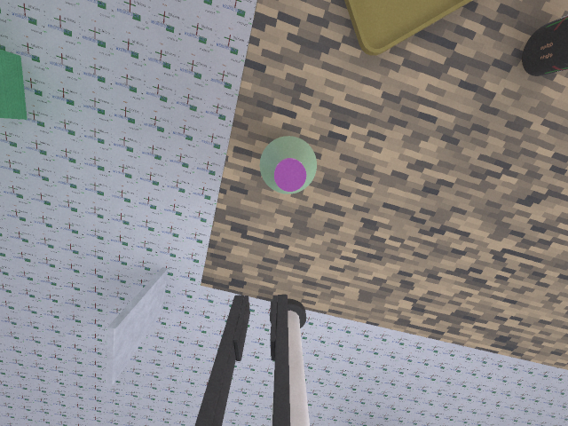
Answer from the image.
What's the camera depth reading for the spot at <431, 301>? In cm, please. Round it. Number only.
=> 53
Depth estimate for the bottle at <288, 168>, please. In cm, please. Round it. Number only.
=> 19
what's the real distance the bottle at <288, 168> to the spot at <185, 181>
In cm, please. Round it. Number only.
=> 130
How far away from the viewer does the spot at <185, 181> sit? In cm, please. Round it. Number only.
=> 133
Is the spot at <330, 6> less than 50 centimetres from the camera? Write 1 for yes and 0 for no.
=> 1
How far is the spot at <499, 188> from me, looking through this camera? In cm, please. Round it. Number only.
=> 43
